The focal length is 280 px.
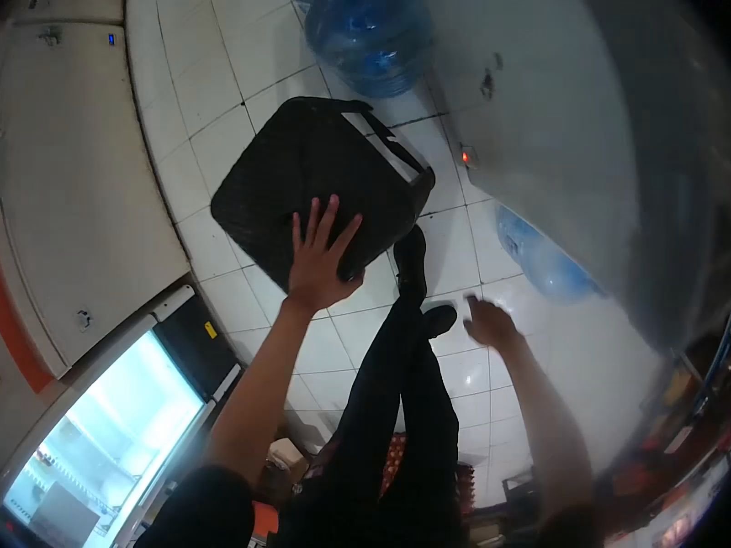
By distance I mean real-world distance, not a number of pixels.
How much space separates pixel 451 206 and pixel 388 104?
38.3cm

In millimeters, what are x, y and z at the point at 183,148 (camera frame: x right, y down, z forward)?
(-762, -530, 917)

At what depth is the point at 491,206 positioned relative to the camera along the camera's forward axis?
0.84 metres

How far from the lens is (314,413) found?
140.3 cm

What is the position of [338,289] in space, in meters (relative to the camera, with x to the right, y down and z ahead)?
(-0.045, 0.026, 0.461)

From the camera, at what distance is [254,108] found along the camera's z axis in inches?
32.15

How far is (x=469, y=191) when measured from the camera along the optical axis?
84.1 cm

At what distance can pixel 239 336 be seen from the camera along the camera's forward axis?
1372 mm

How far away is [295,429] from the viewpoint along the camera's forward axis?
148.1cm

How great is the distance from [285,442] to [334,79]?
1.69 meters

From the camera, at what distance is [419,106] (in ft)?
2.46

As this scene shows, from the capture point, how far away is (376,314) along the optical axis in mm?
1107

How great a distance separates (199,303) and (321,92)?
1.04 m

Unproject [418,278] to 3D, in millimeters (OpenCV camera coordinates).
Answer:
(177, 17, 926)

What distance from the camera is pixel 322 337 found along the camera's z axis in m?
1.20

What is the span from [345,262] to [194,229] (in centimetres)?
97.0

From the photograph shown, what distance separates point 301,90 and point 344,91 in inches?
6.07
